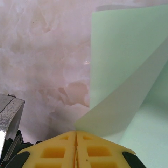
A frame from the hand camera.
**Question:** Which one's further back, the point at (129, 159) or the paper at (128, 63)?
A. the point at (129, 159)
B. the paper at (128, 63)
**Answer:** B

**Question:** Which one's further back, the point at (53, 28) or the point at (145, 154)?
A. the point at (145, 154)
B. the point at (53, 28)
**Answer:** B

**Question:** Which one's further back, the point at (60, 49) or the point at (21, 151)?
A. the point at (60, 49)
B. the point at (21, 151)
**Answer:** A

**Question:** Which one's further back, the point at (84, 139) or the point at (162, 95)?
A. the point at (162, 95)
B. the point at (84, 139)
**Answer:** A

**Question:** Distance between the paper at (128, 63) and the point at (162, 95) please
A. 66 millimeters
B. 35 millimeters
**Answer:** B

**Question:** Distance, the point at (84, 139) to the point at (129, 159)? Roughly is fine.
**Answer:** 26 millimeters

